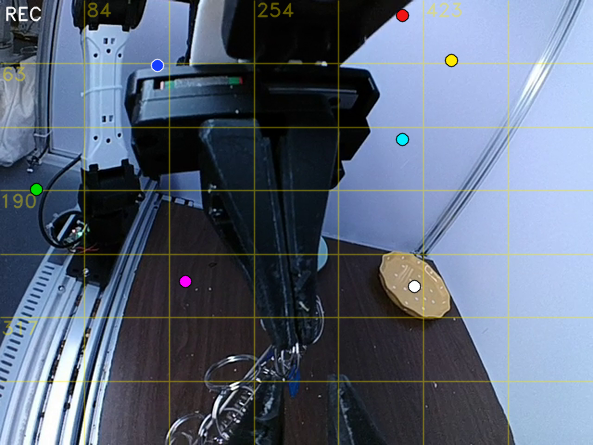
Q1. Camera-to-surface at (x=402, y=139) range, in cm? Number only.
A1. 65.5

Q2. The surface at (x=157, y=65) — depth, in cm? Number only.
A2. 49.9

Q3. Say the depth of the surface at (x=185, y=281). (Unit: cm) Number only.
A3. 47.1

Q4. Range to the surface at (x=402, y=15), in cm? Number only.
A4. 47.9

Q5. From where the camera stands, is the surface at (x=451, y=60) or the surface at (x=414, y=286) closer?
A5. surface at (x=451, y=60)

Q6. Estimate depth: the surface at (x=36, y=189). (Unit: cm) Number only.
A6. 45.4

